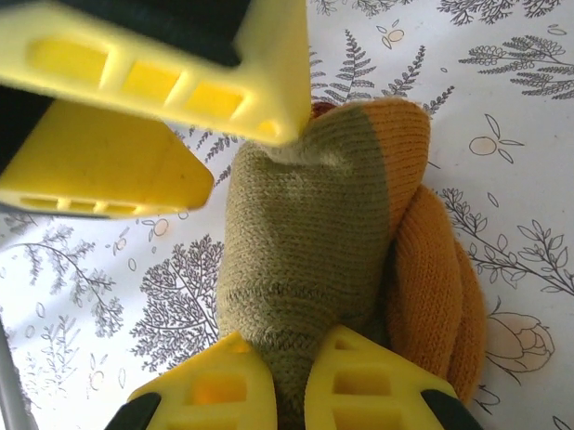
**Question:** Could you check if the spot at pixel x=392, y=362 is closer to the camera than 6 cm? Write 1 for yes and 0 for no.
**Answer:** 0

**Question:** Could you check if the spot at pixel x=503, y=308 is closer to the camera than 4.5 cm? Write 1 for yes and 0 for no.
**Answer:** 0

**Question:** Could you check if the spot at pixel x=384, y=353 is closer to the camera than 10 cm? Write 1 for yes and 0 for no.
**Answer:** 1

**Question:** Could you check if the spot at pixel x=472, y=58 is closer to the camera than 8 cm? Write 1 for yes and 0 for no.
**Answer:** 0

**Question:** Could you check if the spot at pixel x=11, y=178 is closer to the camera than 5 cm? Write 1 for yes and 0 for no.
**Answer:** 0

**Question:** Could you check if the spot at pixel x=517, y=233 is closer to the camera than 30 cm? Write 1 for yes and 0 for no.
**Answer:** 1

